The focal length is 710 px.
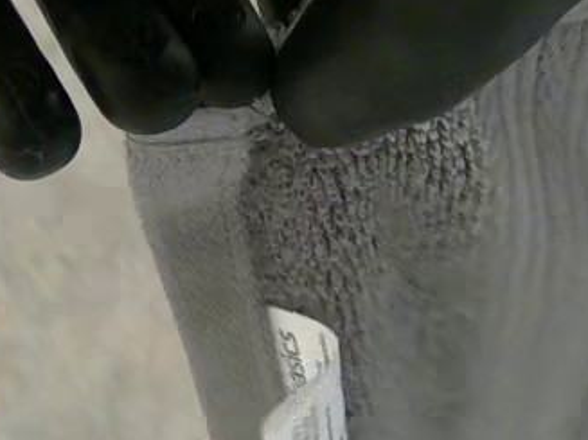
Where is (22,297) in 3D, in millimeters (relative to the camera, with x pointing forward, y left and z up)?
(610, 239, -68)

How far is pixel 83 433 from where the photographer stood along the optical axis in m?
0.64

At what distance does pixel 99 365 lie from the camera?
642 millimetres

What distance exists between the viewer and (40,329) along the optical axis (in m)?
0.62

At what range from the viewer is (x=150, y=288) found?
0.67 meters

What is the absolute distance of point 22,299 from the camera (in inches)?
24.01

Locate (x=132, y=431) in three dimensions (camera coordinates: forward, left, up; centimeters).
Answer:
(65.6, 15.0, -19.5)

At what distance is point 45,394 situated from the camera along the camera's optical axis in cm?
61.9

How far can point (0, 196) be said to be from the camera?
0.60 m

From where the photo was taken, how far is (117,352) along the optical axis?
650 millimetres

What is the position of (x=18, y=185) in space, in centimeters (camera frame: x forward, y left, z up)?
(60.7, 24.4, 3.0)

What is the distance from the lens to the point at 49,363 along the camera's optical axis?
621 millimetres
